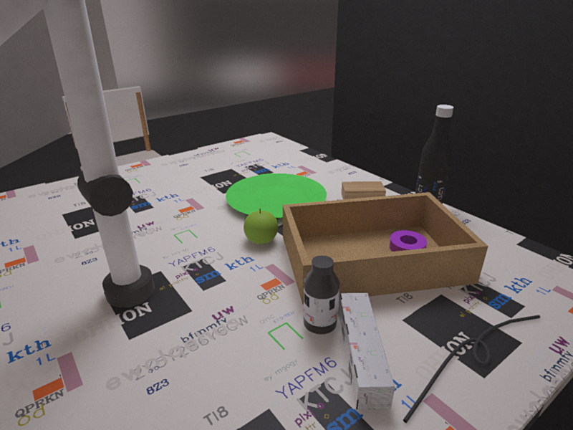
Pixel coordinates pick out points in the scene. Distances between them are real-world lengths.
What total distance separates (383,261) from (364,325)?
0.120 metres

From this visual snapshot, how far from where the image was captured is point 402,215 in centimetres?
81.2

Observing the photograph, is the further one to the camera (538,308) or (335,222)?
(335,222)

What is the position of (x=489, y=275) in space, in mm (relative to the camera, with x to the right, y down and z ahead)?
(350, 104, 692)

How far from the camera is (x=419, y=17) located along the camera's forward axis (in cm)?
117.7

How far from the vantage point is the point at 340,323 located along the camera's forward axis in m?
0.590

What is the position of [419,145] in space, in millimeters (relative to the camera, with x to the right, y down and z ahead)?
(434, -226, 1310)

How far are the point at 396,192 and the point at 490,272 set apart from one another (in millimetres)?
336

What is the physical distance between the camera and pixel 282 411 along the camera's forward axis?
47.1cm

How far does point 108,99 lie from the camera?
227.0 cm

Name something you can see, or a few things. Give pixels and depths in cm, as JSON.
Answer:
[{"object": "bottle", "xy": [436, 156], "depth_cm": 81.0}, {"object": "box", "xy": [364, 353], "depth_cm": 49.4}]

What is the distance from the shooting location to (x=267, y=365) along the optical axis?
0.529m

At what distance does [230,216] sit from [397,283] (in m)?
0.399

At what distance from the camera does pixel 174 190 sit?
100.2 centimetres

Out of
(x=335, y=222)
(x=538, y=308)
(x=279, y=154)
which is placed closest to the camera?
(x=538, y=308)

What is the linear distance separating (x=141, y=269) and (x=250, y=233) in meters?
0.203

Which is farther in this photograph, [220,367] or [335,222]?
[335,222]

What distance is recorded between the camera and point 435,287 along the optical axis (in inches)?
26.04
